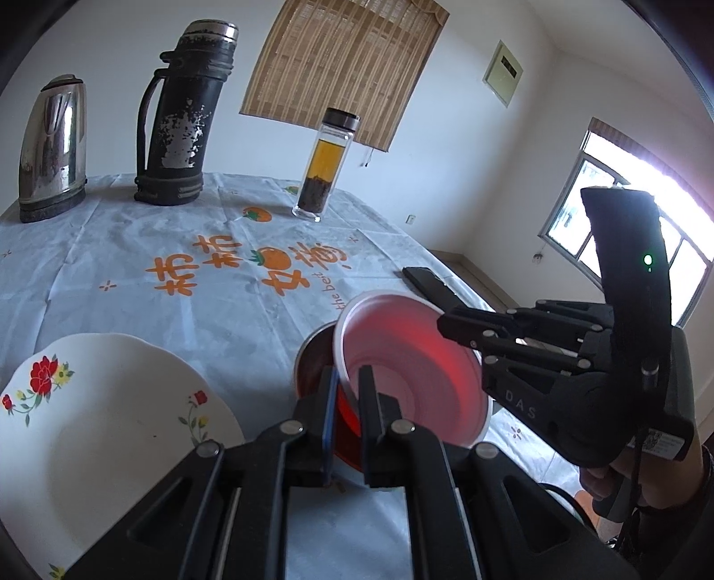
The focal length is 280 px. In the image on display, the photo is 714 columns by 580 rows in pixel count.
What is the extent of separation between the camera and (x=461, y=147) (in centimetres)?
216.9

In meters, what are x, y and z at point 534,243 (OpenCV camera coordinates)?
(2.169, -0.723, 2.597)

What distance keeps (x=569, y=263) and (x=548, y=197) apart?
799 mm

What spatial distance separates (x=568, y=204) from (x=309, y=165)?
3273mm

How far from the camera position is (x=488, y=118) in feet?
6.651

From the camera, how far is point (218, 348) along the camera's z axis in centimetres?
20.7

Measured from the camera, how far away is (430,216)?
8.609 ft

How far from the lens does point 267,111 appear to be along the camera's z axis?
4.394 ft

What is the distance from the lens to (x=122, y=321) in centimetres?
17.8

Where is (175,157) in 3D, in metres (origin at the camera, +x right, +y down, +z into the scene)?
(-0.275, -0.235, 0.322)

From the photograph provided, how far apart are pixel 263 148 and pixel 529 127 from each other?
10.324 feet

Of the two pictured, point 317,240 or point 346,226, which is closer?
point 317,240

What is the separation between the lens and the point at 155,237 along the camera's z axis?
0.934 feet

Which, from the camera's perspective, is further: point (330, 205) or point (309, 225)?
point (330, 205)

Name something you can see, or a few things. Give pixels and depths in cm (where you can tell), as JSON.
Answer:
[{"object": "flowered white plate", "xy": [111, 410]}, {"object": "metal bowl", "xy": [312, 357], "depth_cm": 16.1}]

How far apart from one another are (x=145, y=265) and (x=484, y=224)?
3581mm

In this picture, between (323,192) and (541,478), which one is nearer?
(541,478)

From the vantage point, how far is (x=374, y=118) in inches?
65.59
